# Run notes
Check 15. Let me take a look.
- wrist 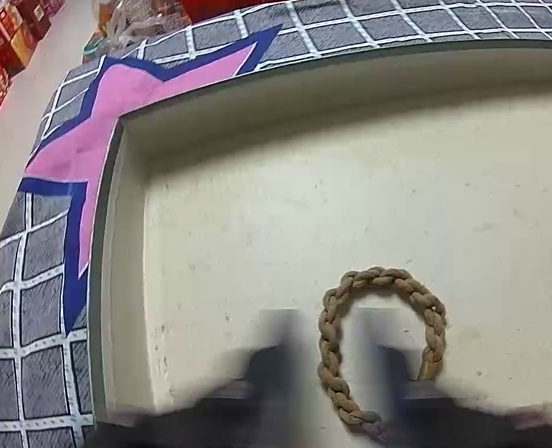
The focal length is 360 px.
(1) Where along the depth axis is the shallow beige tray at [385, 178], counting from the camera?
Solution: Around 16.1 cm
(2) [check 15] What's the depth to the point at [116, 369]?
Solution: Around 11.6 cm
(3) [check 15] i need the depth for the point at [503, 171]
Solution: Around 15.1 cm
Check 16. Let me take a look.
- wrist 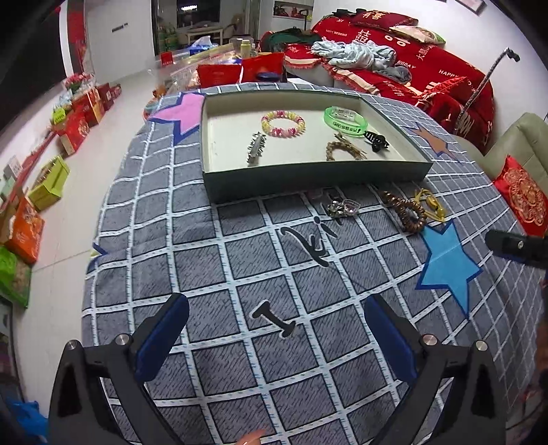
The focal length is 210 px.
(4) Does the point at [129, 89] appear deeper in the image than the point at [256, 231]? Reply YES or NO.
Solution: YES
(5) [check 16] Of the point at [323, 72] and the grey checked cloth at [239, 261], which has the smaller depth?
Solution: The grey checked cloth at [239, 261]
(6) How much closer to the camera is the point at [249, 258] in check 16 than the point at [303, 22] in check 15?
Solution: 9.3 cm
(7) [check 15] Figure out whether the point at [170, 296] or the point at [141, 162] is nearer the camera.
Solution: The point at [170, 296]
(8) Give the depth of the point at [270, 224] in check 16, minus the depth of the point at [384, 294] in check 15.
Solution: 4.7 cm
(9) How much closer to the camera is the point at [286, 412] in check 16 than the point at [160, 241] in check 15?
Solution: 6.5 cm
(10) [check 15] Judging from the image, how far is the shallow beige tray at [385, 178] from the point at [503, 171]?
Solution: Around 6.1 cm
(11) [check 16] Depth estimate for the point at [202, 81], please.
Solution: Around 58.4 cm
